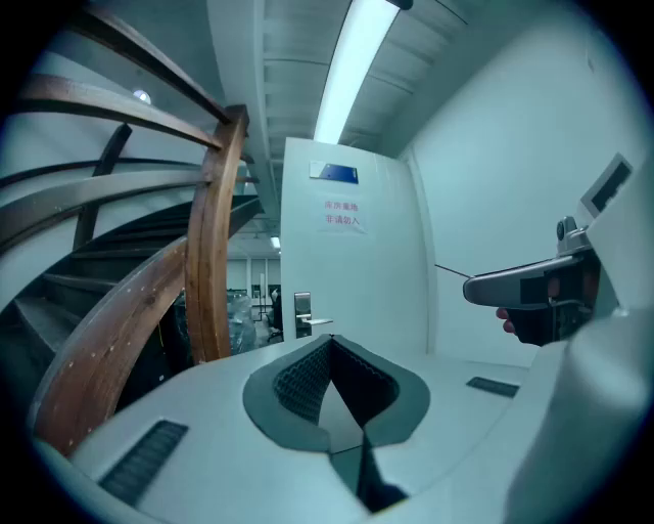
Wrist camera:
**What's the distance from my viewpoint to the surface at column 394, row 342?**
About 774 mm from the camera.

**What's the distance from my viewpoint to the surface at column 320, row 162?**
About 765 mm from the camera.

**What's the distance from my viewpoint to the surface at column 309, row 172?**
About 741 mm from the camera.

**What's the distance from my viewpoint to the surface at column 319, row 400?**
About 83 mm from the camera.

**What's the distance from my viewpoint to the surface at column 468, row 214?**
About 604 mm from the camera.

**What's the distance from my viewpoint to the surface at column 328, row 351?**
About 98 mm from the camera.

